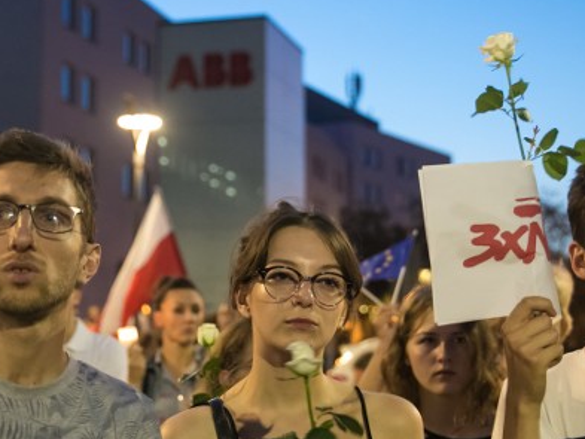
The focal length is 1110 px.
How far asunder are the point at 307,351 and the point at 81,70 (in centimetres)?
3603

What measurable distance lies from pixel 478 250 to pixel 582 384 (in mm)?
675

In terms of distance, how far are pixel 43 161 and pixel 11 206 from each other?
152 mm

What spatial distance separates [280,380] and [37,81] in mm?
32559

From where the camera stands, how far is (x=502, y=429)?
2.95 metres

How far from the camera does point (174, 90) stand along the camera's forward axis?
44983 millimetres

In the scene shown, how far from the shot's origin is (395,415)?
331cm

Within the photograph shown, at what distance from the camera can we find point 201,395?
12.3 ft

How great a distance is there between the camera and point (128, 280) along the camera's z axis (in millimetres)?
11743

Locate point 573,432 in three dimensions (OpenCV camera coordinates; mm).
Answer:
(797, 603, 3131)

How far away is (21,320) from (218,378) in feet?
5.64

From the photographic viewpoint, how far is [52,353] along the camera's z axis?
280cm

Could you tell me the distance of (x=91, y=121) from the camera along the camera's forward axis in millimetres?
38110

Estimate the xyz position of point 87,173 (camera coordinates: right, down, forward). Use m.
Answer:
(-0.56, -0.12, 3.03)

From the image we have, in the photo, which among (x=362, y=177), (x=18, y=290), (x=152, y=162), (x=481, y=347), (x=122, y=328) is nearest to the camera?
(x=18, y=290)

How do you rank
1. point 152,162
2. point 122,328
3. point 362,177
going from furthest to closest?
point 362,177 > point 152,162 > point 122,328

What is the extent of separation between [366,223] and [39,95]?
26162 millimetres

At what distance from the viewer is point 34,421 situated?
268 cm

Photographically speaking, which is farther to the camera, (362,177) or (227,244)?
(362,177)

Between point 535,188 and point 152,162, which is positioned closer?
point 535,188

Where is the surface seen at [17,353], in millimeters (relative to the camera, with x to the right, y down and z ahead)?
(-677, 330, 2734)

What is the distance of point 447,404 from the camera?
4724 mm
